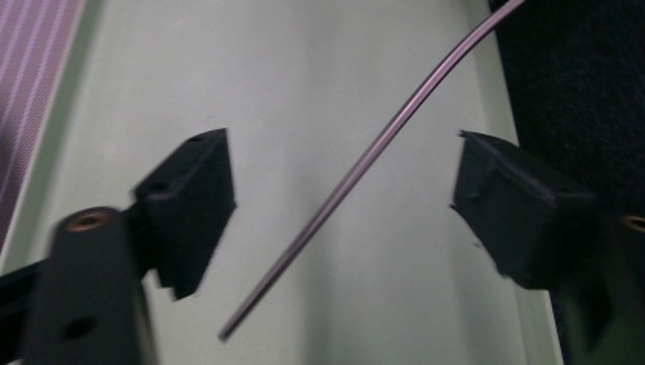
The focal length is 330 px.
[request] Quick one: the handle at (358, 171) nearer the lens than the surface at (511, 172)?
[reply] No
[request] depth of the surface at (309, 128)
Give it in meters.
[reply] Approx. 0.197 meters
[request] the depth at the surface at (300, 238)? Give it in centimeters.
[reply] Approx. 17.7 centimeters
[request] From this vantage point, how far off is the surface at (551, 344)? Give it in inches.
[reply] Approx. 6.0 inches
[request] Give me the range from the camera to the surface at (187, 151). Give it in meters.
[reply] Approx. 0.093 meters
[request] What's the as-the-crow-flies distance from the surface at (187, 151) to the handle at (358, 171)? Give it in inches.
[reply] Approx. 4.4 inches
